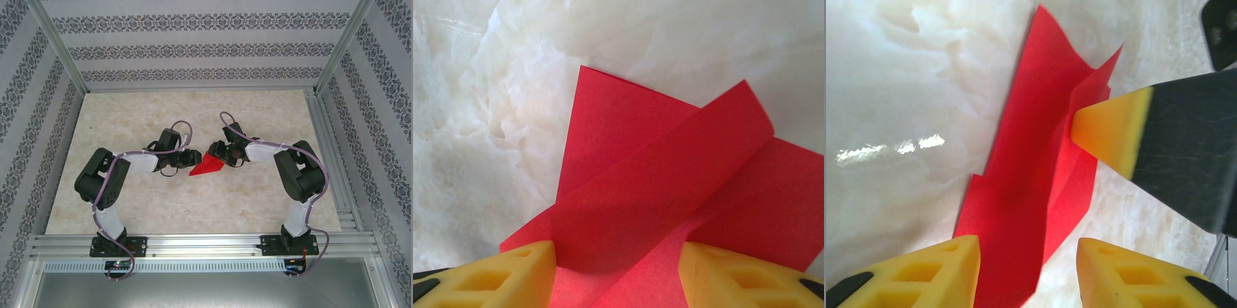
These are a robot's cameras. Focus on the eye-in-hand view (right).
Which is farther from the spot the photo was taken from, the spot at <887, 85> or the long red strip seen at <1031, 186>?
long red strip seen at <1031, 186>
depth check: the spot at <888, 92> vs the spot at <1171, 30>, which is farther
spot at <1171, 30>
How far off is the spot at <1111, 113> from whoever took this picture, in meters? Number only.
0.098
